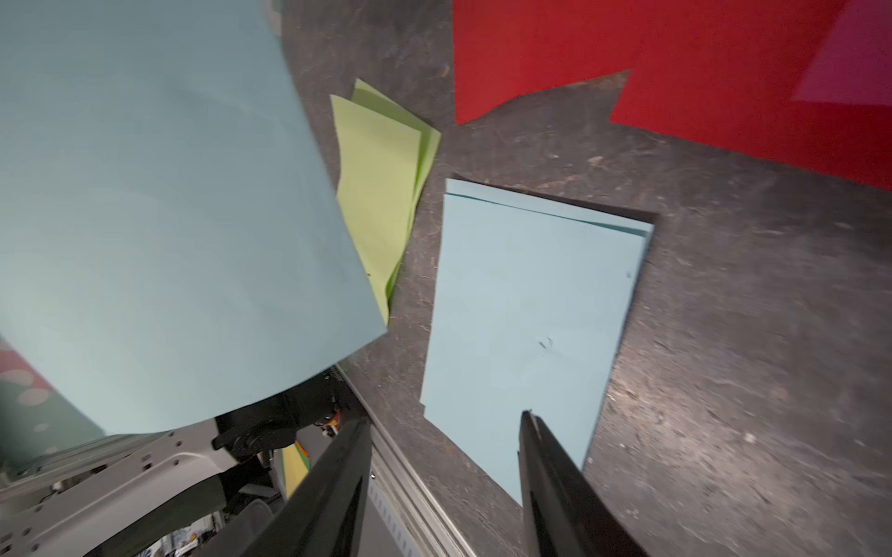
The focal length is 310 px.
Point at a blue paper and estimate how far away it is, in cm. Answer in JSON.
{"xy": [540, 262], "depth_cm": 20.9}
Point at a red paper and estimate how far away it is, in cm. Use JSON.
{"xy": [726, 56], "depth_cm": 13.4}
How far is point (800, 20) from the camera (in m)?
0.119
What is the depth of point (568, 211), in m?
0.190
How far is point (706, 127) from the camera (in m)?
0.140
